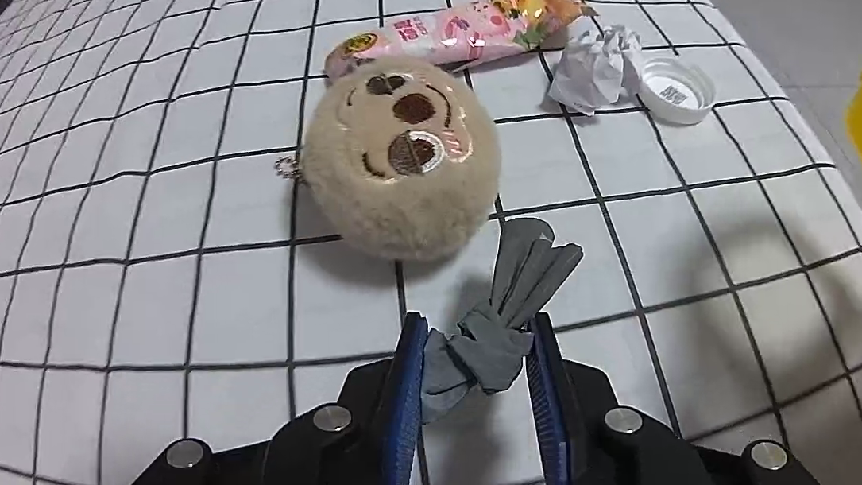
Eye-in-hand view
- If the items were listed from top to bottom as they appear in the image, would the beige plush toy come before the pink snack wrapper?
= no
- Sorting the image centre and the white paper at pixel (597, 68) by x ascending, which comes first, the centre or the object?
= the centre
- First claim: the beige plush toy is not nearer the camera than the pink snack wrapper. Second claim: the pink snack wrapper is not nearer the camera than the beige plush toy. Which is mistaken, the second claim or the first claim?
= the first claim
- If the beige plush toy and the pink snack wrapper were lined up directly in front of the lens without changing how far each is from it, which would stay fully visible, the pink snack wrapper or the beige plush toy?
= the beige plush toy
